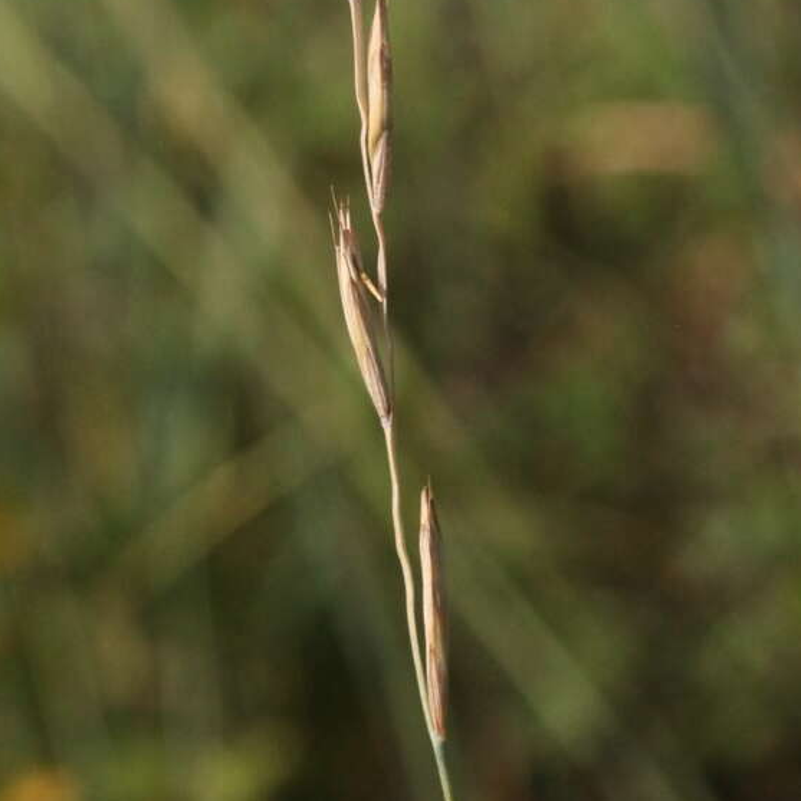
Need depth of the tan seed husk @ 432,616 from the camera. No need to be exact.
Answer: about 0.25 meters
